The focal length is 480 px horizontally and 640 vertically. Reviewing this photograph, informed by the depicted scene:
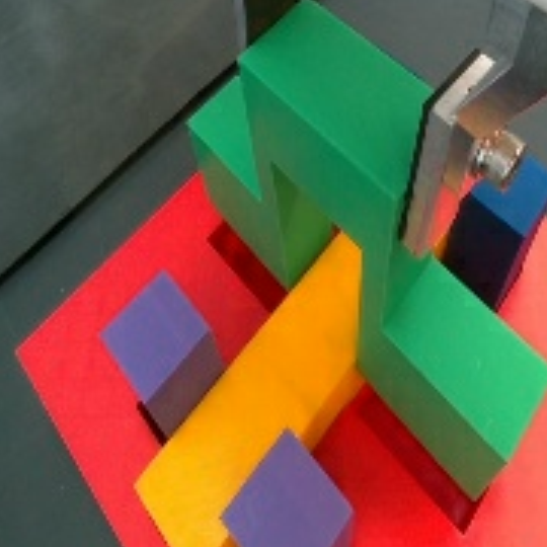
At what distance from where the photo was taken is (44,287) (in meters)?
0.33

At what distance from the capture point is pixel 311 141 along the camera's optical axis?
0.458 ft

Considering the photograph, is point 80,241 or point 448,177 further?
point 80,241

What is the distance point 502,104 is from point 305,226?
0.12 meters

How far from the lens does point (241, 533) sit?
0.15 meters

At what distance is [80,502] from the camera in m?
0.27

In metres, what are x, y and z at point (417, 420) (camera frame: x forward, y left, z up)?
(0.191, -0.058, -0.045)

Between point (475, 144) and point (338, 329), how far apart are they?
0.11 m

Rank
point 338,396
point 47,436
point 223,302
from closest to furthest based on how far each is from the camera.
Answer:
point 338,396 → point 223,302 → point 47,436

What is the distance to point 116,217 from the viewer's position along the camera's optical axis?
346 millimetres

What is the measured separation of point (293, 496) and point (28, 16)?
30.3cm

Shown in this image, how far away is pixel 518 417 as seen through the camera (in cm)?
15.4

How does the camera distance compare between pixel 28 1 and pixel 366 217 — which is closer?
pixel 366 217

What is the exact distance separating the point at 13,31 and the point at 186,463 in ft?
0.85

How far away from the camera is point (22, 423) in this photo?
0.29 metres

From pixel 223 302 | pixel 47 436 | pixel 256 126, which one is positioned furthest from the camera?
pixel 47 436

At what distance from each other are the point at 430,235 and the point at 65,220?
0.30 meters

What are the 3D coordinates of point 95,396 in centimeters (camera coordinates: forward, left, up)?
(23.2, 8.3, -4.3)

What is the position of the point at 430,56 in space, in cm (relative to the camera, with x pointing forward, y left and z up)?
(38.2, -13.1, 13.6)

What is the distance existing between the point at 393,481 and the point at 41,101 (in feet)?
0.95

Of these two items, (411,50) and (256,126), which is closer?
(256,126)

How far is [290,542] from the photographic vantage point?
5.73 inches

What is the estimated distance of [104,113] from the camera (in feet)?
1.15
